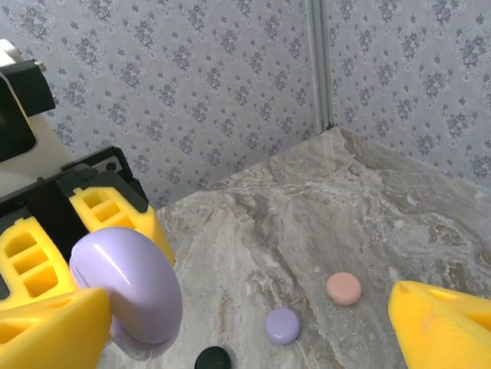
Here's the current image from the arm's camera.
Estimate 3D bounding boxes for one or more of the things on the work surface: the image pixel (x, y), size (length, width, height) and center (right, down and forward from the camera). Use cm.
small purple round object: [281, 325], [4.5, 4.5, 2.0], [5.1, 19.8, 41.3] cm
pink round object: [344, 288], [4.6, 4.3, 2.0], [14.3, 15.5, 43.6] cm

